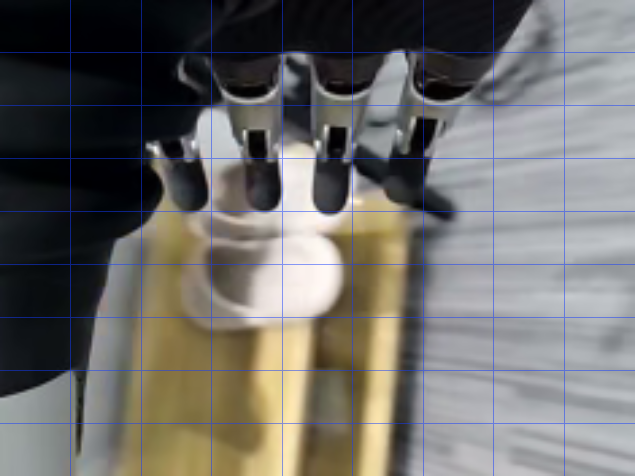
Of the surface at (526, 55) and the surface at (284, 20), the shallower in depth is the surface at (284, 20).
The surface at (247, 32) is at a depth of 9 centimeters.
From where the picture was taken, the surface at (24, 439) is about 7 centimeters away.
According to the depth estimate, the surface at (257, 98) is 14 centimeters from the camera.
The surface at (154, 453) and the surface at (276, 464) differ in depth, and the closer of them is the surface at (276, 464).
